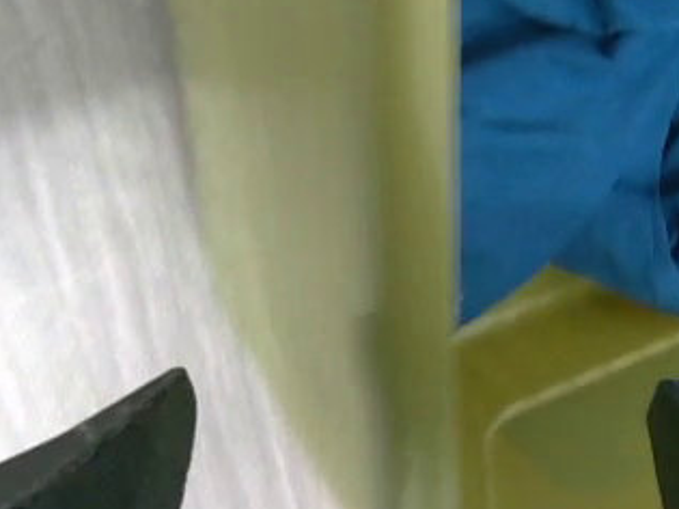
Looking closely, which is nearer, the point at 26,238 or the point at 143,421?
the point at 143,421

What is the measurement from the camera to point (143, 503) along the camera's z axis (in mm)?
123

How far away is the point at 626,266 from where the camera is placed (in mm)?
288

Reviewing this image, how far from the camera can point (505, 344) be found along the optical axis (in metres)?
0.30

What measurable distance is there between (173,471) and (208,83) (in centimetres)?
12.7

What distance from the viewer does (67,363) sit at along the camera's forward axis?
0.27 m

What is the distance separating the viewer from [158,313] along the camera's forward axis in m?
0.28

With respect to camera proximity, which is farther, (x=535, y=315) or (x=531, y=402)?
(x=535, y=315)

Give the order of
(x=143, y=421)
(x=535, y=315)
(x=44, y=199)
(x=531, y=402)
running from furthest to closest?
(x=535, y=315) > (x=531, y=402) > (x=44, y=199) > (x=143, y=421)

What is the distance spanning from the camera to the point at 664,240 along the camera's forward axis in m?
0.28

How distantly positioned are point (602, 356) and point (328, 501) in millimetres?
132

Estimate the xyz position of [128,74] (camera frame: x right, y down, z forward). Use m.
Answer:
(-0.058, -0.050, 0.247)

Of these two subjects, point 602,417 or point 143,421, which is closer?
point 143,421

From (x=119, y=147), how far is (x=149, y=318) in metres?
0.06

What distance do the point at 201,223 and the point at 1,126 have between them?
6.4 cm

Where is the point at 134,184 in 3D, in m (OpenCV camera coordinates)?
(-0.059, -0.020, 0.260)

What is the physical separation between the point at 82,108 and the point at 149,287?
6.0 centimetres

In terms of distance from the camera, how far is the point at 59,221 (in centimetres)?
25.5

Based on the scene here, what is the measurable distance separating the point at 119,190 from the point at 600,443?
0.16 meters

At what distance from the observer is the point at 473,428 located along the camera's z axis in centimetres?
26.3

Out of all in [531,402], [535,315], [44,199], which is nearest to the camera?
[44,199]

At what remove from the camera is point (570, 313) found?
315 millimetres

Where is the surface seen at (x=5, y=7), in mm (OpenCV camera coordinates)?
(-83, -62, 227)
